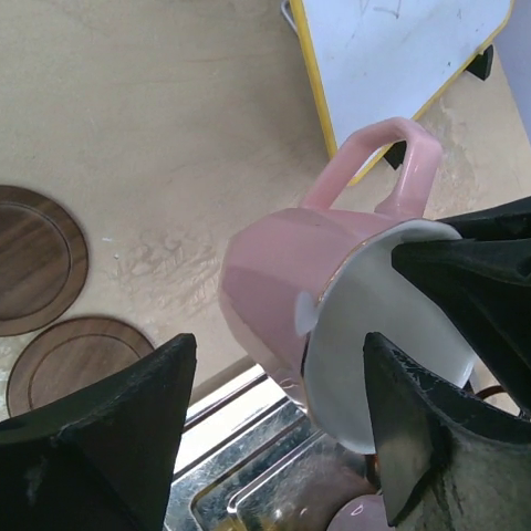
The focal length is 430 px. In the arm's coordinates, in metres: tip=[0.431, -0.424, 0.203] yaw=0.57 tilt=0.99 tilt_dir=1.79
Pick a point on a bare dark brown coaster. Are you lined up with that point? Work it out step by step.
Bare dark brown coaster: pixel (16, 254)
Spot straight below the gripper: (279, 341)
Error right in the picture ≈ -0.095 m
Error up in the picture ≈ 0.041 m
Picture right, in the arm's axes = (cos(yaw), sin(yaw)) = (cos(0.57), sin(0.57)) = (0.842, 0.540)
Picture up, in the arm's axes = (-sin(yaw), cos(yaw)) = (-0.540, 0.842)
Move = error right × picture right + error up × picture up = -0.095 × (0.842, 0.540) + 0.041 × (-0.540, 0.842) = (-0.102, -0.017) m
New position = tip + move = (0.431, -0.424) + (-0.102, -0.017) = (0.329, -0.441) m
Distance to move = √((-0.102)² + (-0.017)²) = 0.103 m
Lined up (within 0.02 m)? 0.103 ≥ 0.02, so no
